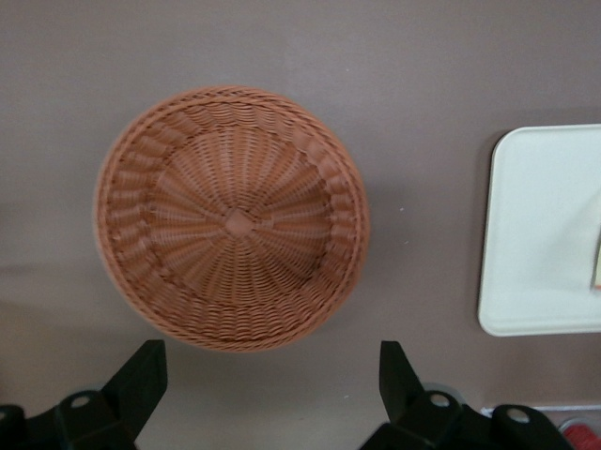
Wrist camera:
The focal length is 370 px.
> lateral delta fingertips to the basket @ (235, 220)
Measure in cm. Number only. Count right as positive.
-6.6
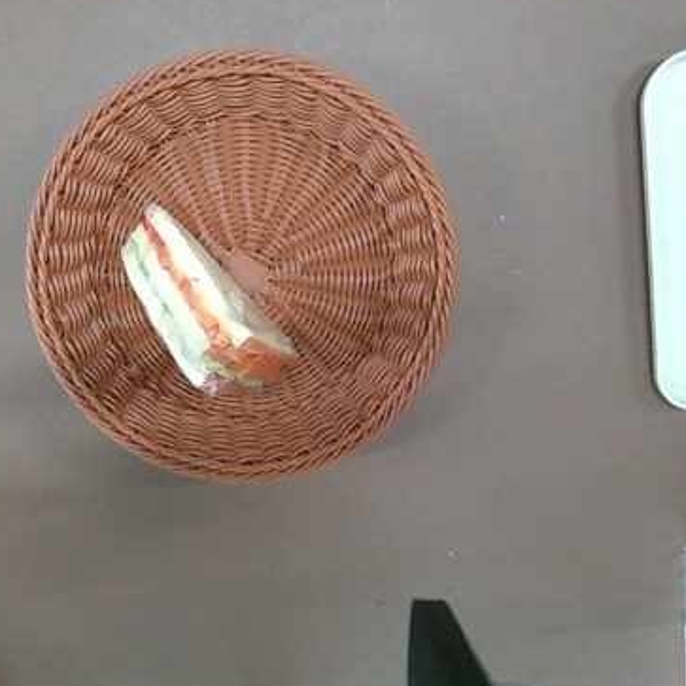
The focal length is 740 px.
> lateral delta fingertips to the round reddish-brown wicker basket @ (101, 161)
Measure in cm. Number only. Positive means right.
-9.0
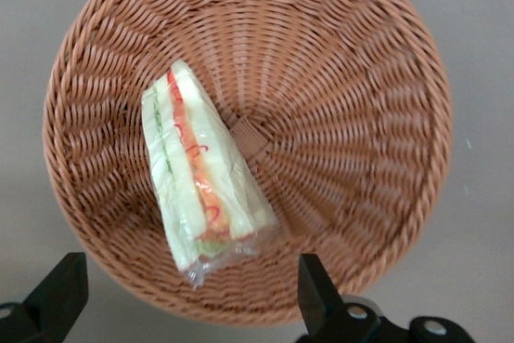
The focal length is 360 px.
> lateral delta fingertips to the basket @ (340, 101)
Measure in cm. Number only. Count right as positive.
10.7
